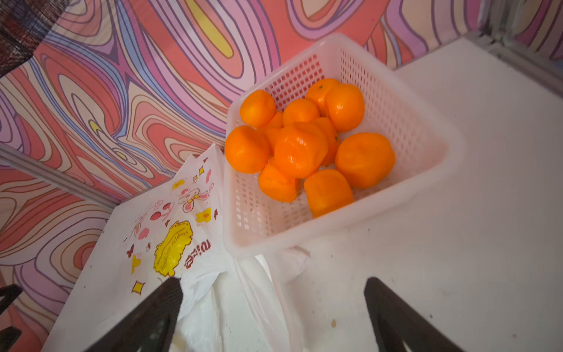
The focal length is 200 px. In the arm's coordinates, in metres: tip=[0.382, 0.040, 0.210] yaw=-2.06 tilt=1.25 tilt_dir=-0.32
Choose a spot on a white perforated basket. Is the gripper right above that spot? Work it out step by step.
White perforated basket: at (259, 220)
Going straight down, the gripper lands at: (351, 336)
Offset right in the picture ≈ -0.092 m
Offset up in the picture ≈ 0.132 m
Picture right, in the arm's axes = (cos(yaw), sin(yaw)) = (cos(-2.06), sin(-2.06)) = (-0.470, -0.883)
Picture up, in the arm's axes = (-sin(yaw), cos(yaw)) = (0.883, -0.470)
Move = offset right × picture right + offset up × picture up = -0.092 × (-0.470, -0.883) + 0.132 × (0.883, -0.470) = (0.160, 0.019) m
New position = tip + move = (0.382, 0.040) + (0.160, 0.019) = (0.542, 0.059) m
Distance to move = √(0.160² + 0.019²) = 0.161 m
Lined up (within 0.02 m)? 0.161 ≥ 0.02, so no
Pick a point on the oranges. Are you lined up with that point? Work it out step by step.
Oranges: at (302, 147)
Going straight down, the gripper lands at: (351, 336)
Offset right in the picture ≈ 0.004 m
Offset up in the picture ≈ 0.184 m
Picture right, in the arm's axes = (cos(yaw), sin(yaw)) = (cos(-2.06), sin(-2.06)) = (-0.470, -0.883)
Picture up, in the arm's axes = (-sin(yaw), cos(yaw)) = (0.883, -0.470)
Move = offset right × picture right + offset up × picture up = 0.004 × (-0.470, -0.883) + 0.184 × (0.883, -0.470) = (0.161, -0.090) m
New position = tip + move = (0.382, 0.040) + (0.161, -0.090) = (0.543, -0.050) m
Distance to move = √(0.161² + (-0.090)²) = 0.184 m
Lined up (within 0.02 m)? 0.184 ≥ 0.02, so no
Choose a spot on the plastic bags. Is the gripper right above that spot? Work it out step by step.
Plastic bags: at (171, 231)
Going straight down, the gripper lands at: (351, 336)
Offset right in the picture ≈ -0.308 m
Offset up in the picture ≈ 0.169 m
Picture right, in the arm's axes = (cos(yaw), sin(yaw)) = (cos(-2.06), sin(-2.06)) = (-0.470, -0.883)
Picture up, in the arm's axes = (-sin(yaw), cos(yaw)) = (0.883, -0.470)
Move = offset right × picture right + offset up × picture up = -0.308 × (-0.470, -0.883) + 0.169 × (0.883, -0.470) = (0.294, 0.193) m
New position = tip + move = (0.382, 0.040) + (0.294, 0.193) = (0.676, 0.233) m
Distance to move = √(0.294² + 0.193²) = 0.352 m
Lined up (within 0.02 m)? 0.352 ≥ 0.02, so no
